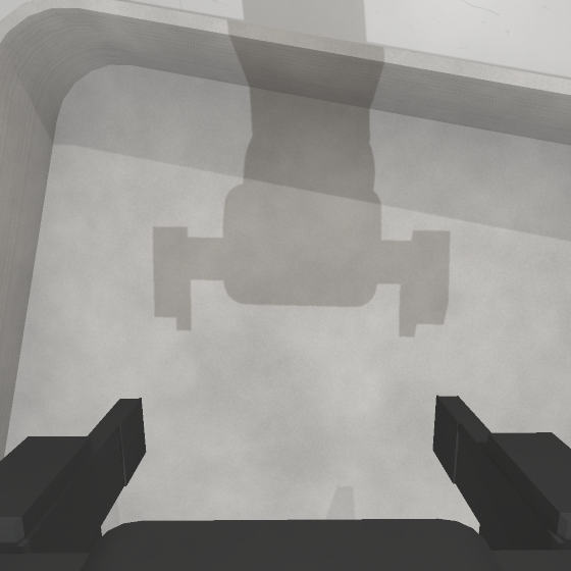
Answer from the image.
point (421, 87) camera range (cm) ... 15.8
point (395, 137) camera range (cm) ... 18.8
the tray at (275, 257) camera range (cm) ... 19.5
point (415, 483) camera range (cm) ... 19.8
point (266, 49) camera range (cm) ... 15.3
